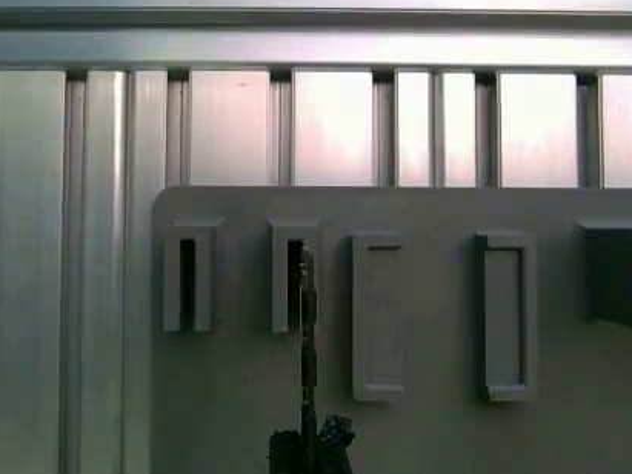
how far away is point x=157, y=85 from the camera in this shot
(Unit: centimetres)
roughly 22.6 cm
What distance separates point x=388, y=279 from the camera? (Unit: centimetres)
roughly 22.1 cm
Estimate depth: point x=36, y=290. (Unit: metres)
roughly 0.224 m
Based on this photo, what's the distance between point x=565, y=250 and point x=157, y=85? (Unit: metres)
roughly 0.165 m
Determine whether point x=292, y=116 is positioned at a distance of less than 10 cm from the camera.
no
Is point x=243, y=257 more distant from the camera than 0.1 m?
yes
